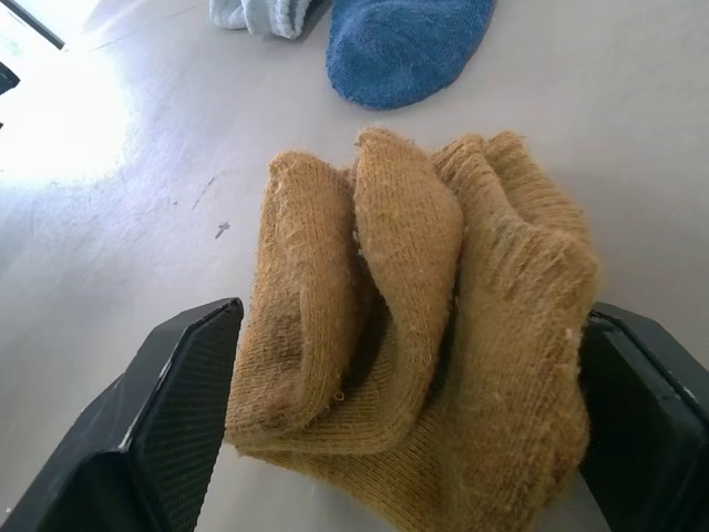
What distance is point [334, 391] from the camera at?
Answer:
about 9.0 centimeters
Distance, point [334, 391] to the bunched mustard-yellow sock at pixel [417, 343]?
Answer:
about 2.3 centimeters
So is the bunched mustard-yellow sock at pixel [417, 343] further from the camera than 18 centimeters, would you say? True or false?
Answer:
false
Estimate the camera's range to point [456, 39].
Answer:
about 16.1 centimeters
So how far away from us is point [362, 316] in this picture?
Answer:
about 9.5 centimeters
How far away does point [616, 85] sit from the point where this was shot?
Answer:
about 13.0 centimeters
